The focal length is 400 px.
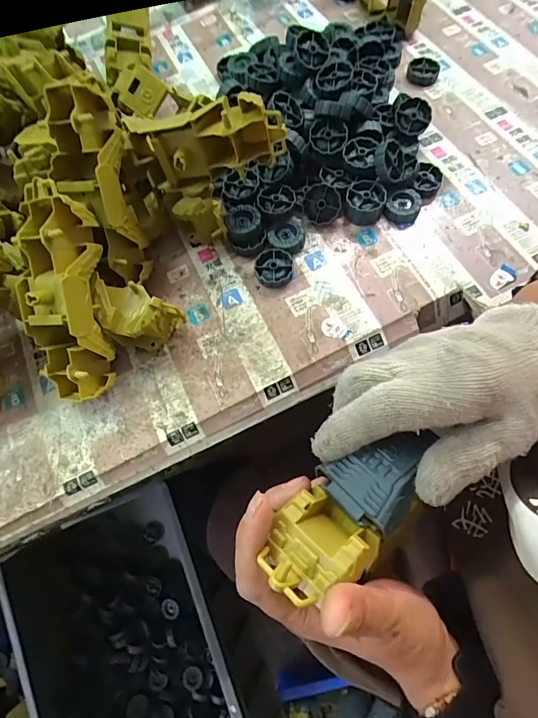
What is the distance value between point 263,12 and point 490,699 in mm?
733

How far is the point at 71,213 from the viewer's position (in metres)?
0.318

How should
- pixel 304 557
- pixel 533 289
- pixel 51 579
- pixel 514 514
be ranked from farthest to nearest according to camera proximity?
pixel 51 579 > pixel 533 289 > pixel 514 514 > pixel 304 557

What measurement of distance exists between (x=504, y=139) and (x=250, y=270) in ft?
1.072

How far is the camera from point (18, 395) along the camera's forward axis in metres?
0.380

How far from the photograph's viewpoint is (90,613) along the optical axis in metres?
0.743

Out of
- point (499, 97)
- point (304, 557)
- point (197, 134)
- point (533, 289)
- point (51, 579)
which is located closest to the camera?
point (304, 557)

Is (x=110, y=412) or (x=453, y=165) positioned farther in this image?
(x=453, y=165)

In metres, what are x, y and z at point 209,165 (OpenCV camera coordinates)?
(-0.055, -0.178, 0.365)

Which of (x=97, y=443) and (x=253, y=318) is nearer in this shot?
(x=97, y=443)

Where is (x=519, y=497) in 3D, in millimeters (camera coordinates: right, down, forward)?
(152, 84, 241)

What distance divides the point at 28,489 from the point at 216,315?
22.7cm

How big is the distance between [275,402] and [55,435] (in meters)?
0.202

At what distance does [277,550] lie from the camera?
223 millimetres

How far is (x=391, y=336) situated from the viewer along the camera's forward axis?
379 millimetres

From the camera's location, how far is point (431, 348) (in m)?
0.240

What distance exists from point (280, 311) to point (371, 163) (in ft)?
0.577

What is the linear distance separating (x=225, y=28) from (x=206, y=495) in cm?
68.4

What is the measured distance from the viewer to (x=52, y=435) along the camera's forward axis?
14.23 inches

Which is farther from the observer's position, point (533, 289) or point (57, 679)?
point (57, 679)

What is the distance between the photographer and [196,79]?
51.9 centimetres

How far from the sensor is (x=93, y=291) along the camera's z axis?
35.0 cm

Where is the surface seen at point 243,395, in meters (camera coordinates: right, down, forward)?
(-0.023, 0.033, 0.363)
